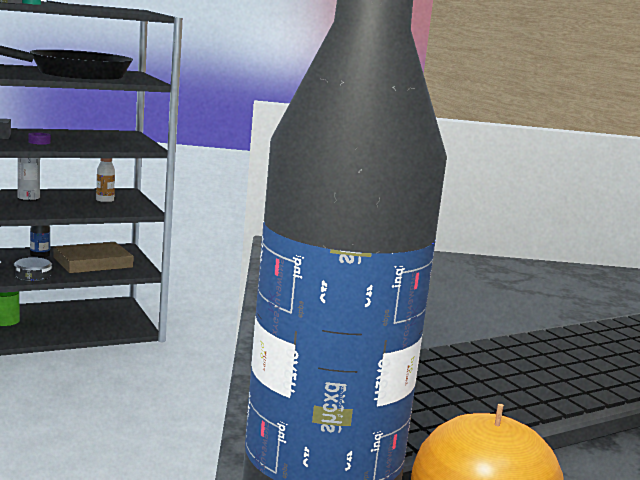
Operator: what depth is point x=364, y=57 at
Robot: 33.9 cm
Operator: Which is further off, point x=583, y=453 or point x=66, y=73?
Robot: point x=66, y=73
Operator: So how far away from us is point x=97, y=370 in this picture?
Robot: 200.3 cm
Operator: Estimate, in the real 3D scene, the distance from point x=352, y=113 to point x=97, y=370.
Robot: 178.4 cm
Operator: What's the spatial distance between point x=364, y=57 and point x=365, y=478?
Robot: 18.0 cm
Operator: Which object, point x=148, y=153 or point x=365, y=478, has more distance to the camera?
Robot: point x=148, y=153
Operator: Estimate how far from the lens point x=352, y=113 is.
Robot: 33.6 cm
